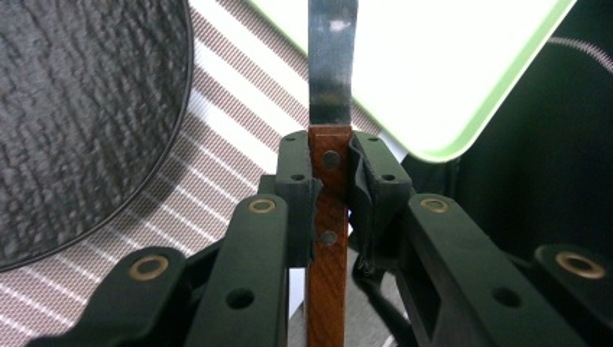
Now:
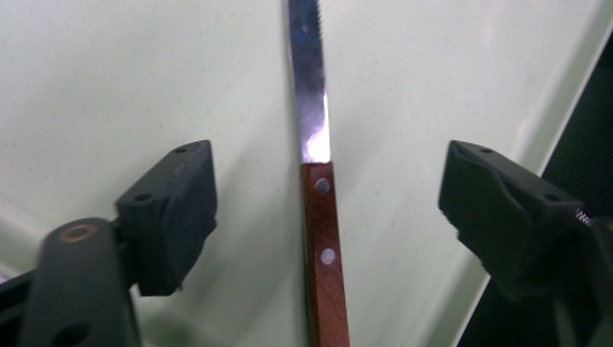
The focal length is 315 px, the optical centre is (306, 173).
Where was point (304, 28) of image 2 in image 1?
out of view
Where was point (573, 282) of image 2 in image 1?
on the gripper
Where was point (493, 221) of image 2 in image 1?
on the gripper
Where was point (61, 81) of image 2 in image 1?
out of view
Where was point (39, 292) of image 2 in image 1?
on the gripper
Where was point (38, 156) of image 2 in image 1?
out of view
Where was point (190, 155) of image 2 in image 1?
on the gripper
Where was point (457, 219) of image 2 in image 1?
on the gripper
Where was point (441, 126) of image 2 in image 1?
out of view
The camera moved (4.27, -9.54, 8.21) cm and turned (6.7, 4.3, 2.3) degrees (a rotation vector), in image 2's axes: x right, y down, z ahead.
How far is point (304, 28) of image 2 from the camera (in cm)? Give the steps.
Same point in image 1: out of view, so can't triangulate
Estimated depth ≈ 13.4 cm
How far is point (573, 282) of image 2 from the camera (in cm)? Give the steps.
Same point in image 1: it moves with the camera, so can't triangulate
Estimated depth ≈ 6.7 cm
